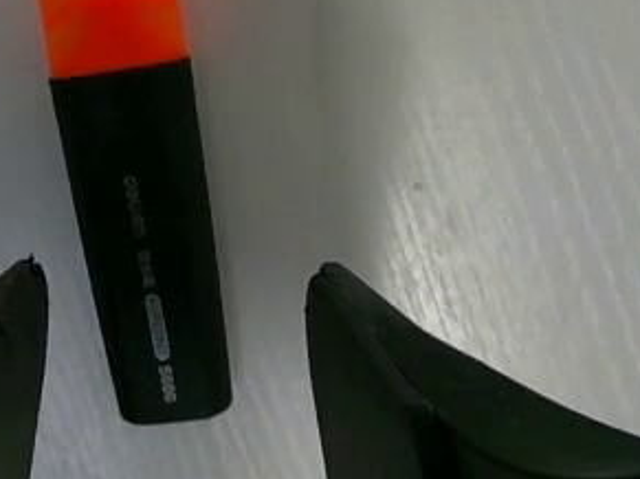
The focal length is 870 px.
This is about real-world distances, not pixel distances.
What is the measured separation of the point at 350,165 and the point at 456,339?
0.139 ft

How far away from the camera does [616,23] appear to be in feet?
0.567

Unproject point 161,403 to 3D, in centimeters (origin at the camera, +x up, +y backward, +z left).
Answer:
(-3.3, -17.5, 3.2)

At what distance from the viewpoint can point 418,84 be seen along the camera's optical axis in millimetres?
173

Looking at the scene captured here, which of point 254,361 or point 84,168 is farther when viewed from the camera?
point 254,361

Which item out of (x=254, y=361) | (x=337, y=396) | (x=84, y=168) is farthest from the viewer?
(x=254, y=361)

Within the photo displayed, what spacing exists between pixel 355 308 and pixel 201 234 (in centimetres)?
5.4

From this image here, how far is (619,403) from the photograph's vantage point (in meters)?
0.192

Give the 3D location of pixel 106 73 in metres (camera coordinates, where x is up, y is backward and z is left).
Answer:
(0.030, -0.153, 0.039)

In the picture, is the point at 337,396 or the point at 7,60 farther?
the point at 7,60

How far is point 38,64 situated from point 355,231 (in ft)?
0.238

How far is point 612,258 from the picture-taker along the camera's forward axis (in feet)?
0.605

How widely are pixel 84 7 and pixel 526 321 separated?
10.8 centimetres

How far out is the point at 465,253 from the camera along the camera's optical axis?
0.182m

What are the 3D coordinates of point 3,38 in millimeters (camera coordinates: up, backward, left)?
(40, -164, 63)

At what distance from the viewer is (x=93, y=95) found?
154 millimetres

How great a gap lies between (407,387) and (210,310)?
0.084m

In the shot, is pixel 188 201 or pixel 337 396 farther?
pixel 188 201

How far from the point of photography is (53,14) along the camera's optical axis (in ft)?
0.498

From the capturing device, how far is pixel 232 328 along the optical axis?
7.19 inches

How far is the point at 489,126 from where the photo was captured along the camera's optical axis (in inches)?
6.93

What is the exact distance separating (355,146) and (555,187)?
0.133ft

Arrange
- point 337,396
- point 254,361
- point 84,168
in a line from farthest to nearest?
1. point 254,361
2. point 84,168
3. point 337,396
